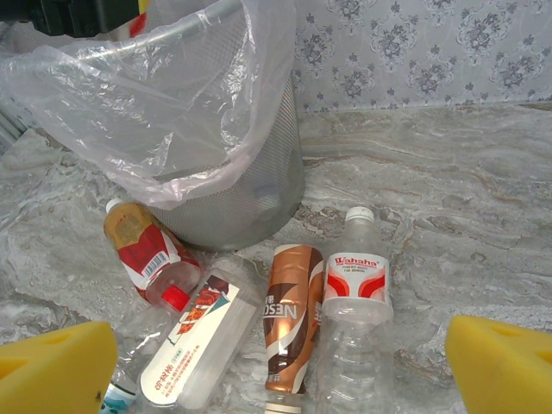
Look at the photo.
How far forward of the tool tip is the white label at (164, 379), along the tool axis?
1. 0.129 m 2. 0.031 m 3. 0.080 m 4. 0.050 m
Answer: 1
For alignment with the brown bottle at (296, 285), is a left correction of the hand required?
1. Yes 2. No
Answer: 2
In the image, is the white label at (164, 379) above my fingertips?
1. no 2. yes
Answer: 1
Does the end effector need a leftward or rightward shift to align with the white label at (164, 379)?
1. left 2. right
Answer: 1
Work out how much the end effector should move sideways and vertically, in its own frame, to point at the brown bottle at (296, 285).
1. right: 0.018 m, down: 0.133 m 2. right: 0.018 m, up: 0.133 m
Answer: 1
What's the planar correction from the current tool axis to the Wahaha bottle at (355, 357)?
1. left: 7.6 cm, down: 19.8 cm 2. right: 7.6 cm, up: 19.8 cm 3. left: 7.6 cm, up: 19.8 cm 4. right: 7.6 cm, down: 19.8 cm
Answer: 4
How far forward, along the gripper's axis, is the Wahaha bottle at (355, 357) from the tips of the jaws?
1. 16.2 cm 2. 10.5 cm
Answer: 1
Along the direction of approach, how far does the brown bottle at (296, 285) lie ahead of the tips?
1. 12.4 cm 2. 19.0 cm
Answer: 2
